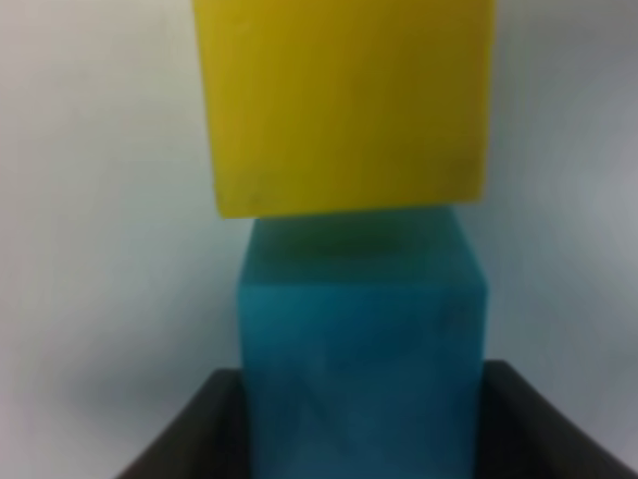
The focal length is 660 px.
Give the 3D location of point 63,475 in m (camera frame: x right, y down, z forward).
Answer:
(-0.032, 0.030, 0.085)

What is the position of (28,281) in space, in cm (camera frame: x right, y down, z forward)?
(-6.1, 0.9, 14.1)

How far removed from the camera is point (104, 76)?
0.419ft

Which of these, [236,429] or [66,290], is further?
[66,290]

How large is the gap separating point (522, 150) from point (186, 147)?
0.070m

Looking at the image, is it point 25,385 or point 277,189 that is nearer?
point 277,189

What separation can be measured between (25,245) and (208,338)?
4.3cm

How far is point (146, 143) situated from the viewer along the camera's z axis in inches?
5.22

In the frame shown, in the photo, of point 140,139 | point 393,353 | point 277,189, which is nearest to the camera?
point 277,189

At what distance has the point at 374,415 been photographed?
0.116 m

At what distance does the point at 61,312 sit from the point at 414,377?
78 mm

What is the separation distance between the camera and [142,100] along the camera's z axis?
130mm

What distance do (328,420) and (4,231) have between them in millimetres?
76

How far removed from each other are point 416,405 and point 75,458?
56 mm

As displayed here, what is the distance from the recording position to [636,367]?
0.166 metres

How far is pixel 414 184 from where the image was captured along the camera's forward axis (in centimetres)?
9.2

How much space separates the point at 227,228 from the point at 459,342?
55mm

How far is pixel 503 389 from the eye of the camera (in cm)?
11.3

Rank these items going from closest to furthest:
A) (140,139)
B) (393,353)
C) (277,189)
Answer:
(277,189) < (393,353) < (140,139)

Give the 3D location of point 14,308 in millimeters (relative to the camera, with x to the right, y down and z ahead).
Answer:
(-64, 15, 143)

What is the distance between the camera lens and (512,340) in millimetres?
159

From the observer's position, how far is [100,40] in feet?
0.411
